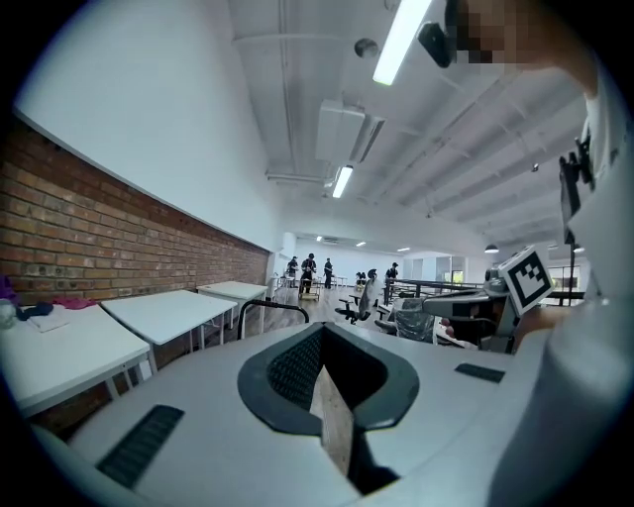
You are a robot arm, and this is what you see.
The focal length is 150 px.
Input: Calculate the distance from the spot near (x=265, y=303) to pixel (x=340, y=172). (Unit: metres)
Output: That's roughly 2.40 m.
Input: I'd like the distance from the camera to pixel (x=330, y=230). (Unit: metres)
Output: That's 4.40 m.
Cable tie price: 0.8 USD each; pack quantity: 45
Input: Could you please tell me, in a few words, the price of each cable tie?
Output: 0.8 USD each
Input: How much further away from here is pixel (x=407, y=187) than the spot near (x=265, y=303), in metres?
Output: Around 2.55 m, I think.
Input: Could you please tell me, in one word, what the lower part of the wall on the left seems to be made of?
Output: Brick
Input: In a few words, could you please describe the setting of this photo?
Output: A large, bright indoor workspace
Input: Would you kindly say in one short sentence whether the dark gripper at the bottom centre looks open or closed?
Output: The gripper looks open.
